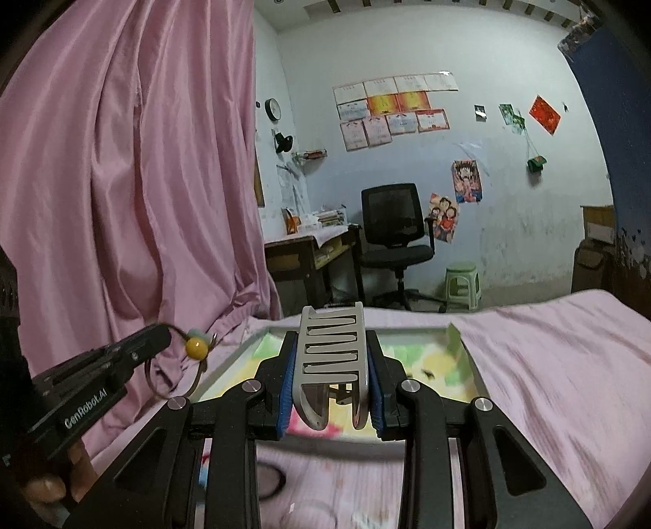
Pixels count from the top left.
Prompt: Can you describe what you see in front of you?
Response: I see my black gripper holding a slotted grey plastic piece above a tray with a colourful base on pink fabric, with a pink curtain to the left and a desk, a black office chair and a wall of certificates and pictures behind.

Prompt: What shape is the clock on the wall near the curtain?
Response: The clock is round.

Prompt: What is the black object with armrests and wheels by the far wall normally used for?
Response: It's an office chair, normally used for sitting at a desk.

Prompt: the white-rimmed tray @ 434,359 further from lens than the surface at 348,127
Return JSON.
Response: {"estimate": false}

